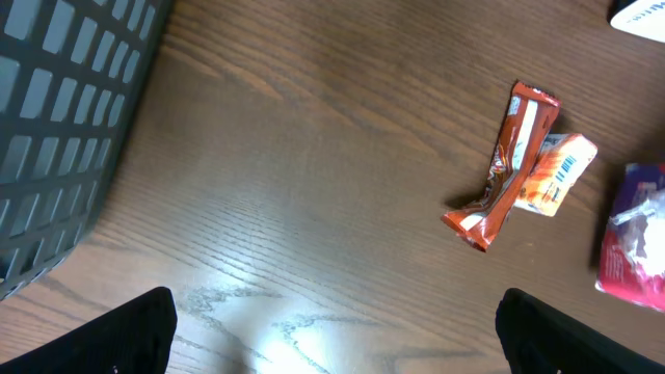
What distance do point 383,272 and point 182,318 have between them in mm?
207

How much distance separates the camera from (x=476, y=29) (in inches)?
13.09

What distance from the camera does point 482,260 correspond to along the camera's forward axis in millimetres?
353

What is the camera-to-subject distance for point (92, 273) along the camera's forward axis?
32.4 centimetres

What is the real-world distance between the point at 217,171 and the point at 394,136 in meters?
0.176

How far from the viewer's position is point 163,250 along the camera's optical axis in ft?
1.074

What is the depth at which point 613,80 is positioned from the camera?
1.141ft

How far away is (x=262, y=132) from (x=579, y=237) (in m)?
0.351

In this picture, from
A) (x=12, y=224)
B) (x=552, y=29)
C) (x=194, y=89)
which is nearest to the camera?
(x=12, y=224)

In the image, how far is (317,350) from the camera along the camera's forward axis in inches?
13.69

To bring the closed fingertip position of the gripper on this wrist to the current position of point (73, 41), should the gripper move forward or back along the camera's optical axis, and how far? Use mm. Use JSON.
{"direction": "forward", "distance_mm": 86}

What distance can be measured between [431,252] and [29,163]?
32.5 centimetres

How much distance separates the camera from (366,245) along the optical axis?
0.342 meters

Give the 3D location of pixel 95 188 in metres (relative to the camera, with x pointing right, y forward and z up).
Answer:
(-0.200, 0.279, 0.000)

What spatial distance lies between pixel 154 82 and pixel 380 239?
0.265m

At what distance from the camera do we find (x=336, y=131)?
13.00 inches

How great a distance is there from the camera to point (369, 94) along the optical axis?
32.9 centimetres

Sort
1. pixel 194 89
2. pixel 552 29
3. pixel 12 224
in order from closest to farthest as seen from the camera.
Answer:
pixel 12 224, pixel 194 89, pixel 552 29

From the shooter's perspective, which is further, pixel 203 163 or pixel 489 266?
pixel 489 266

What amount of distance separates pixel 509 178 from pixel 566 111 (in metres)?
0.102

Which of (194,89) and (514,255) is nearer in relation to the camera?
(194,89)

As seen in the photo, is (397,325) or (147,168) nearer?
(147,168)

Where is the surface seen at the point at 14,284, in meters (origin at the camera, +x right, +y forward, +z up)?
(-0.204, 0.213, -0.061)

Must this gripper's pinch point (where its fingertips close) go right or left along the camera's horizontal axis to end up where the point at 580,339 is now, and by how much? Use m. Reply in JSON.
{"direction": "right", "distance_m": 0.049}

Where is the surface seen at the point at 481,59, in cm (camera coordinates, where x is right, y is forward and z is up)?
(14.7, 33.5, 12.8)

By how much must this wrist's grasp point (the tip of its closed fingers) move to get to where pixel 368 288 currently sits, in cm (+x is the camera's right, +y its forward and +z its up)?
(3.5, 25.1, -6.9)

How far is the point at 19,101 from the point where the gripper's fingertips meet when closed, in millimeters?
180
